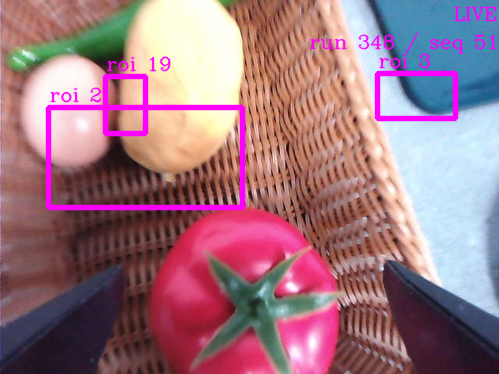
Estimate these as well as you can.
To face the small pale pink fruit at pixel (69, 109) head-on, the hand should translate ninety millimetres left and forty-six millimetres up.
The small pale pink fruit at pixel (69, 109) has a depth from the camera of one hundred seventy-one millimetres.
